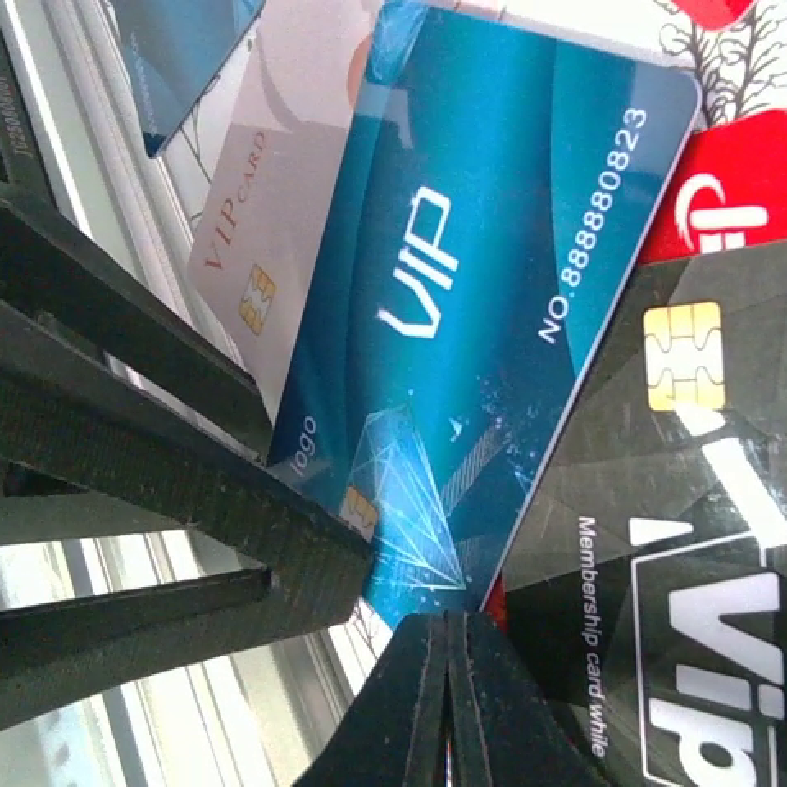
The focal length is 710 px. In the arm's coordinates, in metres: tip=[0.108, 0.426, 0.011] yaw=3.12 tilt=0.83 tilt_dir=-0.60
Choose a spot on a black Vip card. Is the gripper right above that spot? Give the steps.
Black Vip card: at (761, 569)
Where the gripper would land: (469, 645)
Offset right in the image ≈ 0.039 m
Offset up in the image ≈ 0.017 m
Image right, in the arm's axes = (cos(yaw), sin(yaw)) = (cos(3.12), sin(3.12)) = (-1.000, 0.022)
Image up, in the arm's axes = (-sin(yaw), cos(yaw)) = (-0.022, -1.000)
Move = offset right × image right + offset up × image up = 0.039 × (-1.000, 0.022) + 0.017 × (-0.022, -1.000) = (-0.039, -0.016) m
New position = tip + move = (0.108, 0.426) + (-0.039, -0.016) = (0.069, 0.410) m
Length of the move = √((-0.039)² + (-0.016)²) = 0.042 m
Lined up (within 0.02 m)? 0.042 ≥ 0.02, so no
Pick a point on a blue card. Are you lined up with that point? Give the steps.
Blue card: at (520, 130)
Where the gripper would land: (469, 645)
Offset right in the image ≈ 0.012 m
Offset up in the image ≈ 0.066 m
Image right, in the arm's axes = (cos(yaw), sin(yaw)) = (cos(3.12), sin(3.12)) = (-1.000, 0.022)
Image up, in the arm's axes = (-sin(yaw), cos(yaw)) = (-0.022, -1.000)
Move = offset right × image right + offset up × image up = 0.012 × (-1.000, 0.022) + 0.066 × (-0.022, -1.000) = (-0.013, -0.066) m
New position = tip + move = (0.108, 0.426) + (-0.013, -0.066) = (0.095, 0.360) m
Length of the move = √((-0.013)² + (-0.066)²) = 0.067 m
Lined up (within 0.02 m)? 0.067 ≥ 0.02, so no
